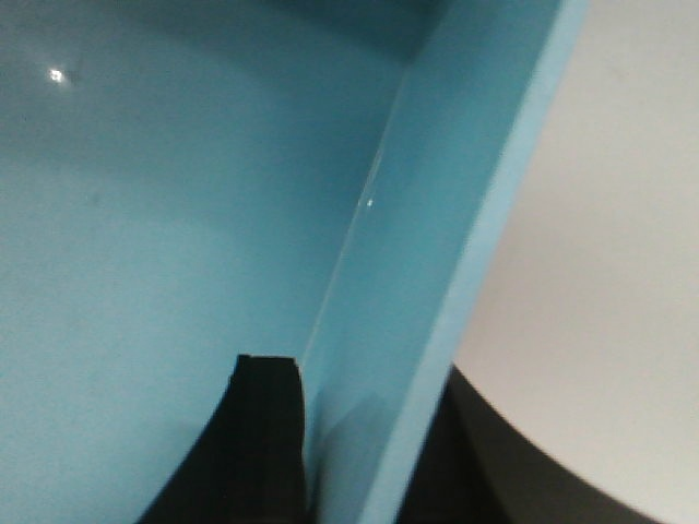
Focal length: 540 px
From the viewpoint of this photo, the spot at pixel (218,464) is 3.0 in away.
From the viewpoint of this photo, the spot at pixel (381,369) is 3.5 in away.
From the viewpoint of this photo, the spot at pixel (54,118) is 6.5 in away.
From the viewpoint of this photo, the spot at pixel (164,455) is 6.8 in away.
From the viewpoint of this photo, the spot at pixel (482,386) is 8.3 in away.
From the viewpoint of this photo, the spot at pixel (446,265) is 3.0 in away.
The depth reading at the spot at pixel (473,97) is 3.7 in.
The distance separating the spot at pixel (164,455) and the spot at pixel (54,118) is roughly 4.4 in.
